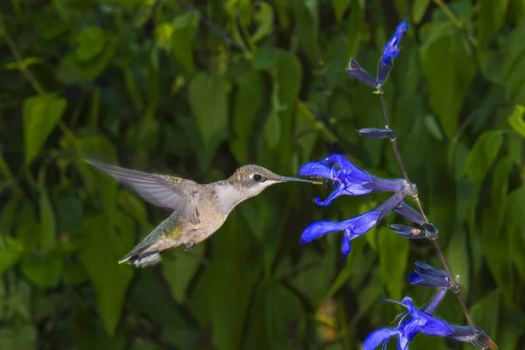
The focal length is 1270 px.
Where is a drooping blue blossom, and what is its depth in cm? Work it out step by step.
Position in the image: (348, 178)
Edges: (299, 169), (404, 188)
Size in the image = sqrt((404 - 299)^2 + (188 - 169)^2) = 107 px
True size: about 3.9 cm
Distance = focal length * true size / size in the image = 1270 * 3.9 / 107 = 46.3 cm
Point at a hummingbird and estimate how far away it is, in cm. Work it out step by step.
Position in the image: (190, 206)
Edges: (120, 262), (316, 181)
Size in the image = sqrt((316 - 120)^2 + (262 - 181)^2) = 212 px
True size: about 9.6 cm
Distance = focal length * true size / size in the image = 1270 * 9.6 / 212 = 57.5 cm
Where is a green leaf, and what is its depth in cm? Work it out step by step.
Position in the image: (107, 264)
Edges: (103, 216), (112, 334)
Size in the image = sqrt((112 - 103)^2 + (334 - 216)^2) = 118 px
True size: about 7.6 cm
Distance = focal length * true size / size in the image = 1270 * 7.6 / 118 = 81.8 cm
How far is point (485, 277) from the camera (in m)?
0.817
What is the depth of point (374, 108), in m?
0.735
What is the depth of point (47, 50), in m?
0.895
